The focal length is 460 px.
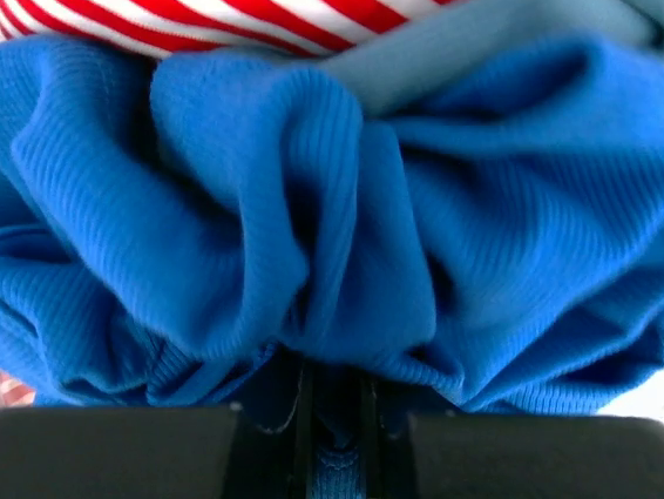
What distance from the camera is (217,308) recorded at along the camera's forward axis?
9.8 cm

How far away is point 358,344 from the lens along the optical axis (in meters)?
0.09

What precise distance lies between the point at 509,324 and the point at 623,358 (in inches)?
2.39

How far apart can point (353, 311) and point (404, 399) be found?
0.02 m

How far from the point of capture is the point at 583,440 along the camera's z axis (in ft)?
0.10

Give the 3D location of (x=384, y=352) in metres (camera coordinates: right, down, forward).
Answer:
(0.010, 0.020, 0.090)

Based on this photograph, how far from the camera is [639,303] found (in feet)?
0.37

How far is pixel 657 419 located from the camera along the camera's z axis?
0.03 metres

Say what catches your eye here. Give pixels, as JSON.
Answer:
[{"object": "red-striped garment", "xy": [207, 11]}]

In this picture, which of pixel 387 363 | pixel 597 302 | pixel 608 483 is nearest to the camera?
pixel 608 483

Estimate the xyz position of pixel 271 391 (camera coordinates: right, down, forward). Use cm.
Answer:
(-1.1, 2.6, 8.2)

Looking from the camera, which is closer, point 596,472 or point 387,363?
point 596,472

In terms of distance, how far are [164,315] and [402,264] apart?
0.163 ft

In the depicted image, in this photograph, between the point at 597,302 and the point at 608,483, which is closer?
the point at 608,483

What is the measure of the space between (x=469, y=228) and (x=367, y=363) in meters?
0.04

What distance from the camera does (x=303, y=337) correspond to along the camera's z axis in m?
0.09

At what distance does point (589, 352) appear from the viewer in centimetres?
11.7

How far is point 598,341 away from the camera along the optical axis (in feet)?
0.38
